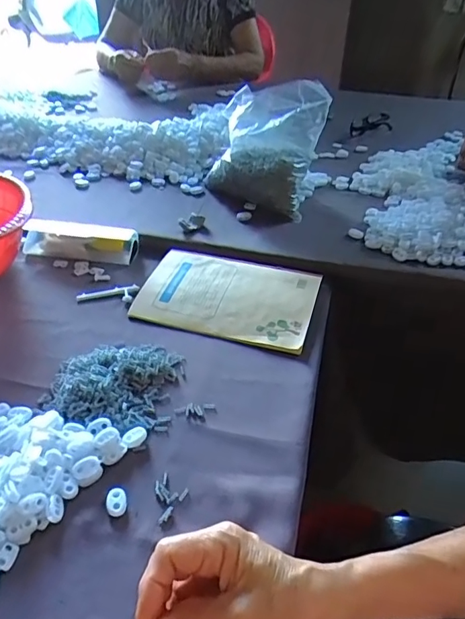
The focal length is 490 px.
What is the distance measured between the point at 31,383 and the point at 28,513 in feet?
0.52

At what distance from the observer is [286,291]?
61.2cm

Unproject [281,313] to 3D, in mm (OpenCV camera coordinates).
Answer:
(57, 5, 576)

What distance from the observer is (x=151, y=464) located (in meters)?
0.42

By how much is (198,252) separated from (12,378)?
29.6 centimetres

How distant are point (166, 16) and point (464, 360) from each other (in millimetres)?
1417

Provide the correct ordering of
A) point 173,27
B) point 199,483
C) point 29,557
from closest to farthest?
point 29,557, point 199,483, point 173,27

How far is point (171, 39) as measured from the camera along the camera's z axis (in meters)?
1.65

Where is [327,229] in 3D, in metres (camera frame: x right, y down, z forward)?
(0.139, -0.117, 0.717)

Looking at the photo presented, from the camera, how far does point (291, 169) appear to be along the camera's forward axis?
2.414 ft

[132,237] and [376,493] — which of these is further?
[376,493]

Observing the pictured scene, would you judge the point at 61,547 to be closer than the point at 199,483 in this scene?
Yes

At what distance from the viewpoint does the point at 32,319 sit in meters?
0.59

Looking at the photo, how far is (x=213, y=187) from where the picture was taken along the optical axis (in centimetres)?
82.3

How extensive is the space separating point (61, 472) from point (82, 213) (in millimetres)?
480

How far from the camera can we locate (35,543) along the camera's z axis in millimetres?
370

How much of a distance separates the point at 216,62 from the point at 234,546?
1.36 meters

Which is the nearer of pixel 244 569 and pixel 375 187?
pixel 244 569

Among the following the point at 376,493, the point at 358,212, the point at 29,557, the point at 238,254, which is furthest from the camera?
the point at 376,493

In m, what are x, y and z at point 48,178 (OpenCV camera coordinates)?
(-0.326, -0.232, 0.869)

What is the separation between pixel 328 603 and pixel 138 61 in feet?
4.55

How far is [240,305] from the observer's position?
1.933ft

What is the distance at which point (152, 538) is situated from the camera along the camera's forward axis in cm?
37.1
